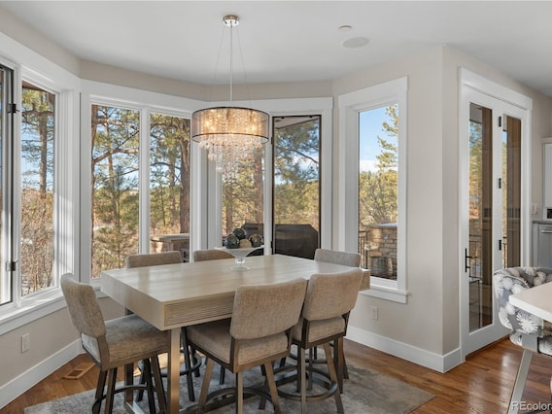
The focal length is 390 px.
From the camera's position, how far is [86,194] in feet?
11.7

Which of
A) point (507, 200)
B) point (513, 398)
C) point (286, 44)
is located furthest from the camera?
point (507, 200)

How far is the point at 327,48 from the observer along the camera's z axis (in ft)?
11.0

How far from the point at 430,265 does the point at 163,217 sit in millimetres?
2660

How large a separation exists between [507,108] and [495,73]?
1.39ft

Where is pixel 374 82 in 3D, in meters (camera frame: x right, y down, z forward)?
(0.95, -1.21, 3.81)

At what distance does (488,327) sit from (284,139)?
9.24 ft

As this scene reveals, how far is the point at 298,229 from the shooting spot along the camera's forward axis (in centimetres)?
440

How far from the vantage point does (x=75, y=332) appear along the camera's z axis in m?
3.42

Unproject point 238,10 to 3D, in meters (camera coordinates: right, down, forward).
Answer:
(-0.26, -1.34, 2.64)

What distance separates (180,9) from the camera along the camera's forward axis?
2.62m

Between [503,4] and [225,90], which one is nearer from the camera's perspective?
[503,4]

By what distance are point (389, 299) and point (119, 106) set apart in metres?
3.21

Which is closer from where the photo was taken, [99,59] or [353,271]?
[353,271]

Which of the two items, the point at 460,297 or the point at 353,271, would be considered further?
the point at 460,297

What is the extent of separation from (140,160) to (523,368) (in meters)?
3.57

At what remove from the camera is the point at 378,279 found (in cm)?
386

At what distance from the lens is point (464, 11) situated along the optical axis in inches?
106

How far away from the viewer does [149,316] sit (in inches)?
78.7

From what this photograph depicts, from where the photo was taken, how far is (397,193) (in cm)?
365

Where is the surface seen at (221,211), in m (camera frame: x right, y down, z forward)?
(-0.63, 0.05, 4.44)

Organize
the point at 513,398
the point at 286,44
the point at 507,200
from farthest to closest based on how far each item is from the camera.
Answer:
the point at 507,200 → the point at 286,44 → the point at 513,398

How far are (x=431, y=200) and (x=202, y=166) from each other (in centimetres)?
240
